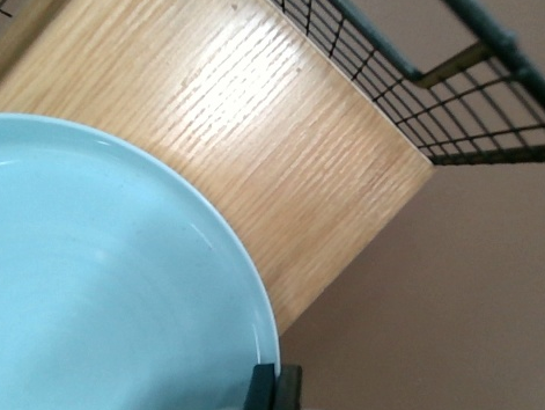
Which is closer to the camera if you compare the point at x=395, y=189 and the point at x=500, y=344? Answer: the point at x=395, y=189
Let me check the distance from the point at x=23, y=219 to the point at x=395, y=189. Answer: 139 millimeters
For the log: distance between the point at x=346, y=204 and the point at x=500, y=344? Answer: 252 millimeters
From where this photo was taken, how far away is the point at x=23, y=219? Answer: 171 millimeters
